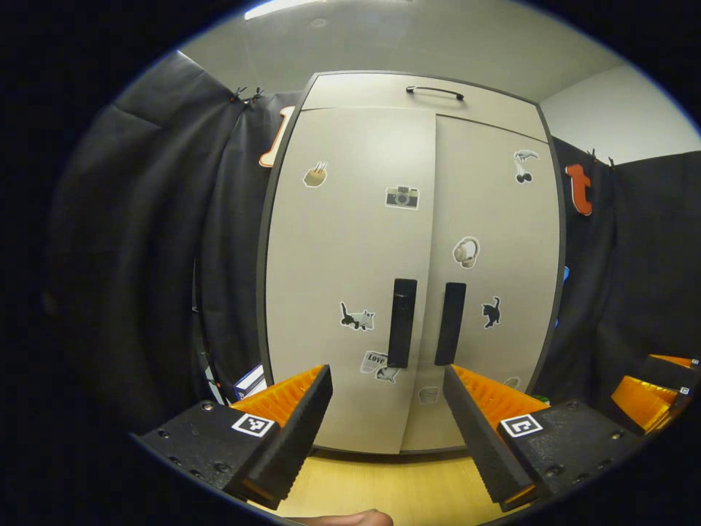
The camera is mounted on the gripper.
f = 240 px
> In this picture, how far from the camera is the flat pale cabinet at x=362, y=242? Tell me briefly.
From the lens, the flat pale cabinet at x=362, y=242 is about 32.1 cm away.
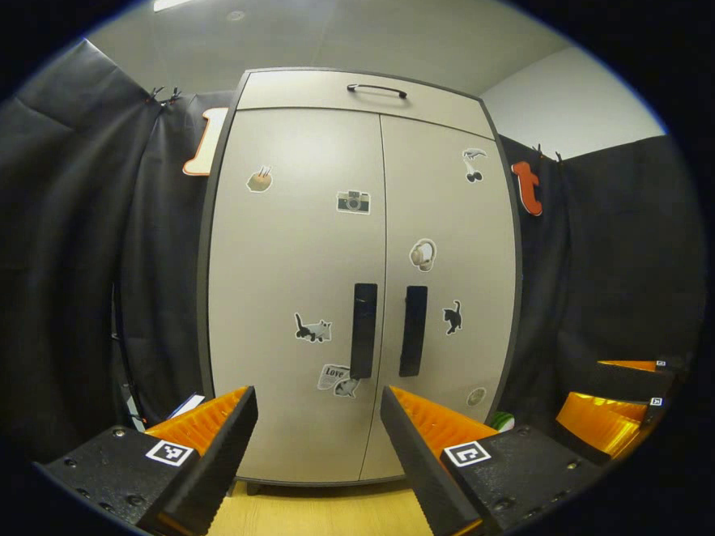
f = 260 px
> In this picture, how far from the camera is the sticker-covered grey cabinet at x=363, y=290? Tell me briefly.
From the lens, the sticker-covered grey cabinet at x=363, y=290 is about 31.6 cm away.
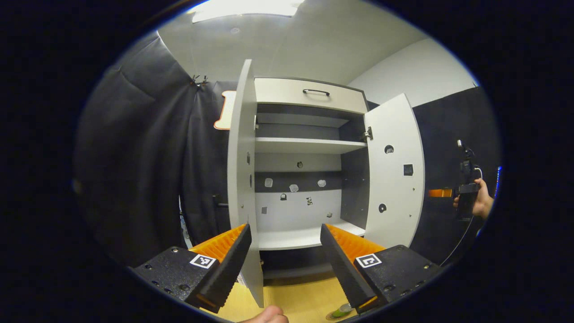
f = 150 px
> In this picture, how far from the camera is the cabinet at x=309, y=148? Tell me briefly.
From the lens, the cabinet at x=309, y=148 is about 62.3 cm away.
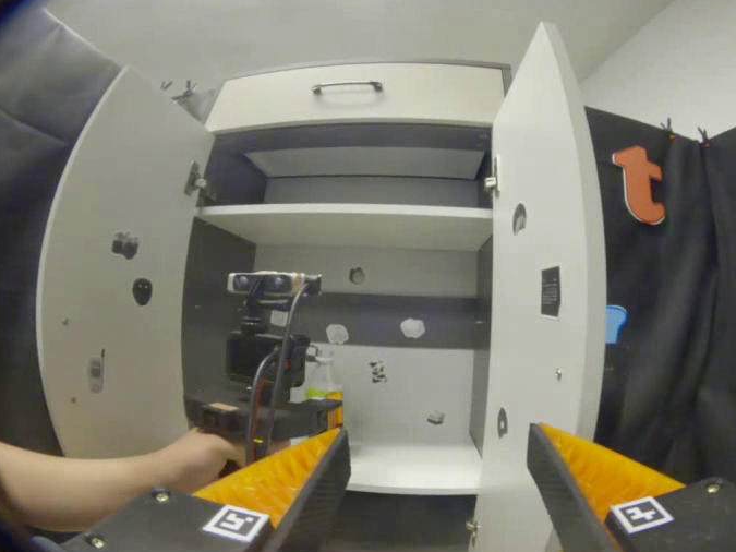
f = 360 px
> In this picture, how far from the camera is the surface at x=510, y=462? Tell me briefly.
From the lens, the surface at x=510, y=462 is about 29.5 cm away.
